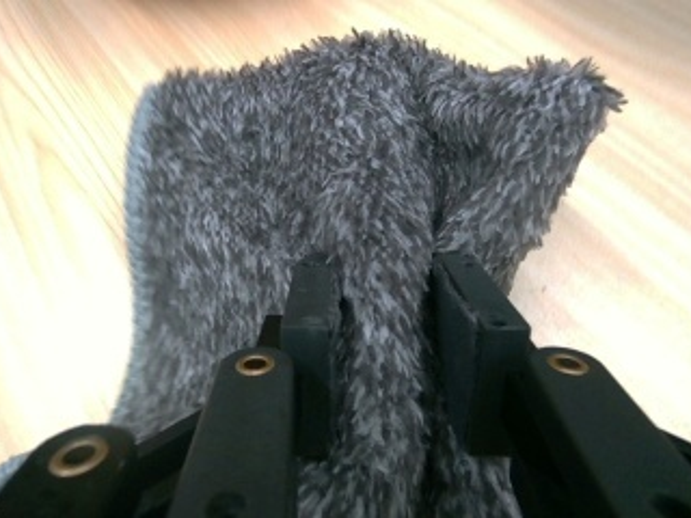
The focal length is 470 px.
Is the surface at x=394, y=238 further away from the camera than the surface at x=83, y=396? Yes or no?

no

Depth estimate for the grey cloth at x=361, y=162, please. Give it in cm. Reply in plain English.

Looks like 12.2 centimetres.

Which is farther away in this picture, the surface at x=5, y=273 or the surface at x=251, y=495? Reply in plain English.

The more distant is the surface at x=5, y=273.

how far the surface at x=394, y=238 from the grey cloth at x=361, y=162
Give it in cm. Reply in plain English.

Straight line: 3.0 centimetres.

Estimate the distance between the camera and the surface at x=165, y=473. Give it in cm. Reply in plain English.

Roughly 6.6 centimetres from the viewpoint.

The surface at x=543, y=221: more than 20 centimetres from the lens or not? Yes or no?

no

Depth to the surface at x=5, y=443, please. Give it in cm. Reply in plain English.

The camera is 11.8 centimetres from the surface at x=5, y=443.

